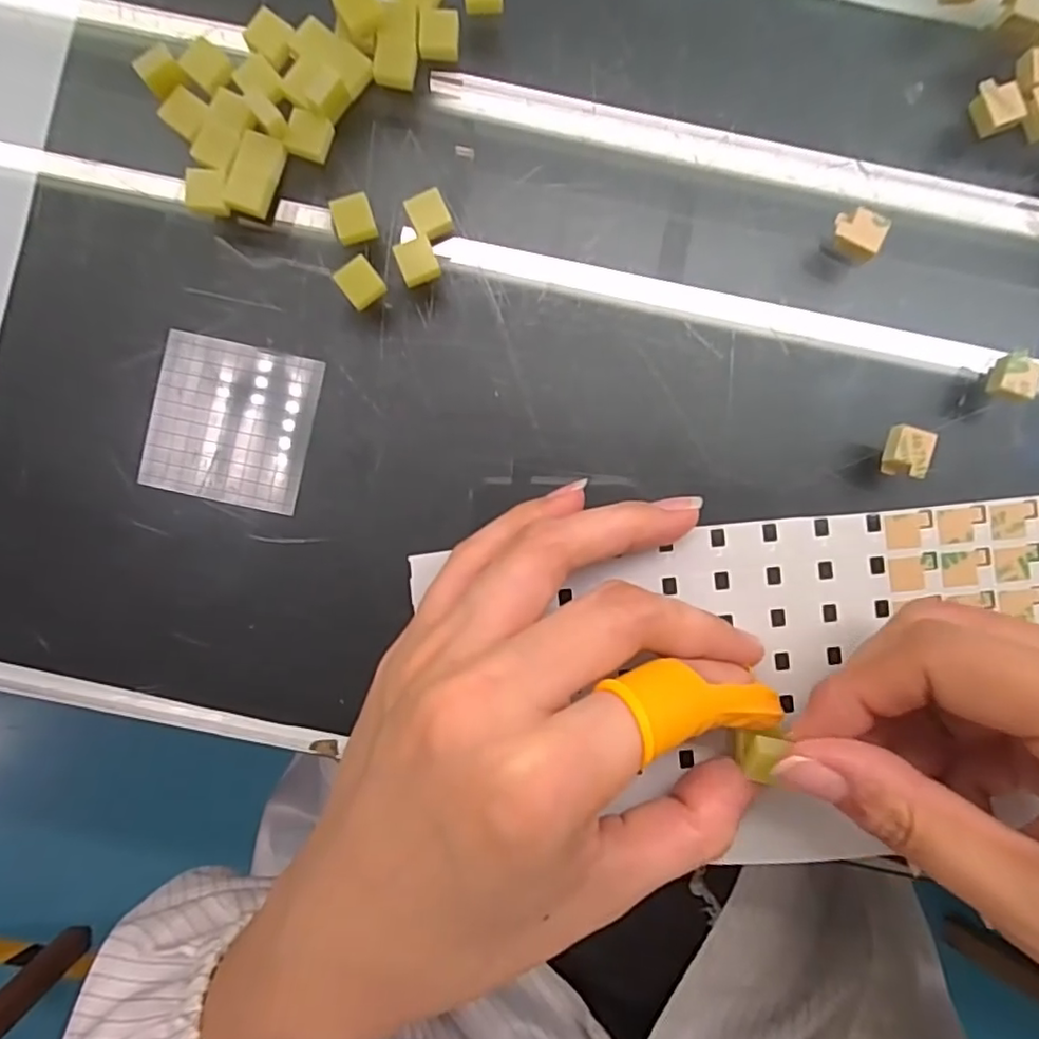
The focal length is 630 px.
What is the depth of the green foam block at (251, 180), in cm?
17.2
